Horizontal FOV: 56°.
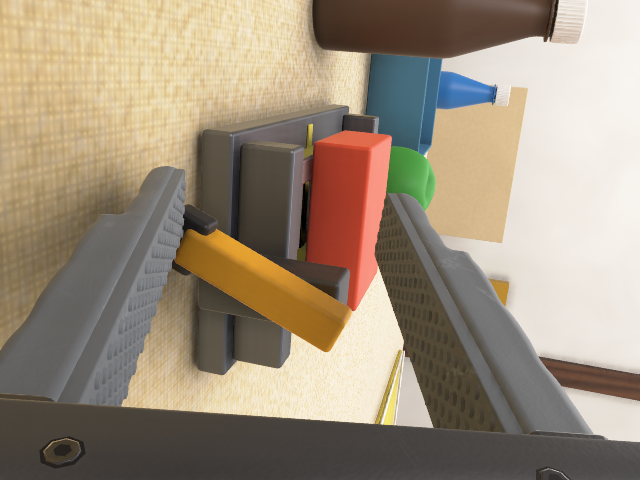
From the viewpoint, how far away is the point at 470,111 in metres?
2.01

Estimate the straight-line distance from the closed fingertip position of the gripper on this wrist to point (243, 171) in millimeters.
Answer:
54

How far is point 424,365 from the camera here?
144 mm

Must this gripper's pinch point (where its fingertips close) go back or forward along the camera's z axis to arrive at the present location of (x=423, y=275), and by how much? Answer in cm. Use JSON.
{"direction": "back", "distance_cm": 5.4}

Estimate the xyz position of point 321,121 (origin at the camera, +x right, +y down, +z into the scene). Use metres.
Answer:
(0.001, -0.073, 0.375)

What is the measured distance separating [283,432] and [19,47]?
0.12 m

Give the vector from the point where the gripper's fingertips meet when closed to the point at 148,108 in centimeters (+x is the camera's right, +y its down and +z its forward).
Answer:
(-4.7, -3.6, 0.2)

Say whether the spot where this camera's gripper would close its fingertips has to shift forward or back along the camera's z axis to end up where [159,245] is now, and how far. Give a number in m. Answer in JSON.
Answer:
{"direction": "back", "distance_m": 0.050}

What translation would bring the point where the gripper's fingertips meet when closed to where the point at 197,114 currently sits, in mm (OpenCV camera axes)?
(-37, -42, 38)

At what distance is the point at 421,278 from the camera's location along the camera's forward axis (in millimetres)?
155

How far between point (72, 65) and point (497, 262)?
2410mm

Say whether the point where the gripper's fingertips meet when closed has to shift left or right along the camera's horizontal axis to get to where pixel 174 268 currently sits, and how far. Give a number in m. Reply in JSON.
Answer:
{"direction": "left", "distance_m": 0.039}

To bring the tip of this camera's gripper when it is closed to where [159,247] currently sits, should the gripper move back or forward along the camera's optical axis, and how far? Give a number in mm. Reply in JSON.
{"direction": "back", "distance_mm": 52}

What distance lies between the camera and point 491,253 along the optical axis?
8.008 ft

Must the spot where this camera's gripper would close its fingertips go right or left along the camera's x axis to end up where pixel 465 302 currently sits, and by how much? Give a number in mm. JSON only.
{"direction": "right", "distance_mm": 45}

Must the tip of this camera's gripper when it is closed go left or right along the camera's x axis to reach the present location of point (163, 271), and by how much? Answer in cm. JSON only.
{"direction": "left", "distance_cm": 3.1}

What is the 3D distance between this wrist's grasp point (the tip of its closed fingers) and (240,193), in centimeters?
5.5

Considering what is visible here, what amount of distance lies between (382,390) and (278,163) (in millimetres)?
1003

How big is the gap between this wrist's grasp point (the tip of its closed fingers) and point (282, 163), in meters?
0.05

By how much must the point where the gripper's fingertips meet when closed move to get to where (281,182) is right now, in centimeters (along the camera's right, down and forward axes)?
(-0.3, -1.5, 4.3)
